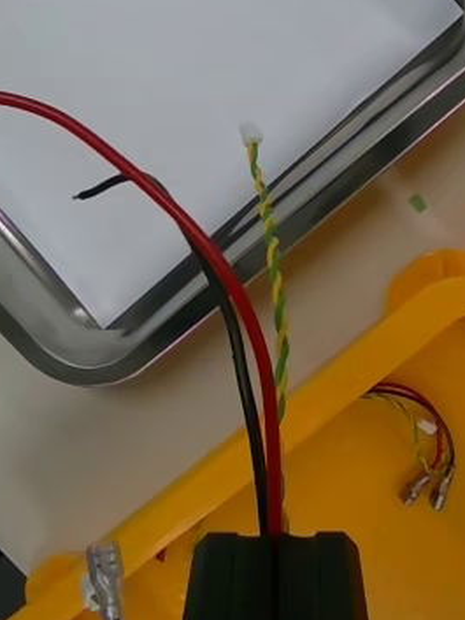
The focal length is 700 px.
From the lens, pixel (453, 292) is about 235 mm away.
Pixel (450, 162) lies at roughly 286 mm from the camera.
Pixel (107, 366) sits 307 mm from the camera.
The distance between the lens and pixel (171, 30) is 283 mm.
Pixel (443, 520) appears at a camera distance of 337 mm.
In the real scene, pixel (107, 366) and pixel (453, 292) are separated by 151 mm, point to point.
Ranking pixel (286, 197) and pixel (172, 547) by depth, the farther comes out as pixel (172, 547).
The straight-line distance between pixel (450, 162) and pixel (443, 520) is 170 mm.
